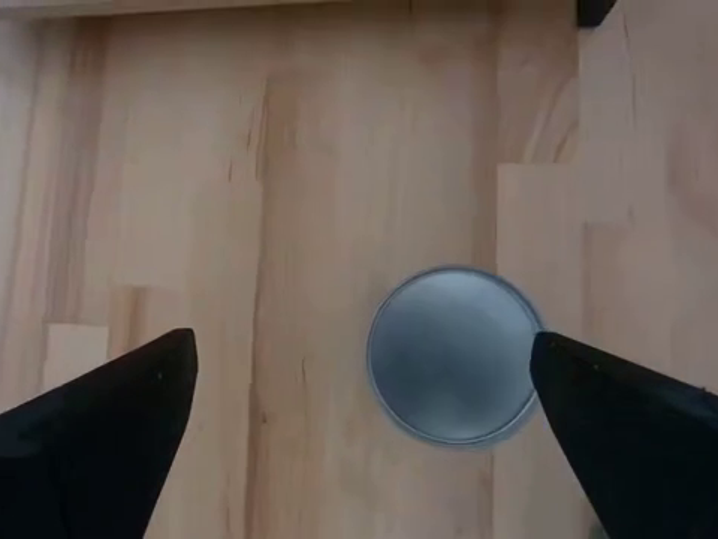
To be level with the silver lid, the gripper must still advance 0.066 m.
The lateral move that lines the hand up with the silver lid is 0.036 m to the right.
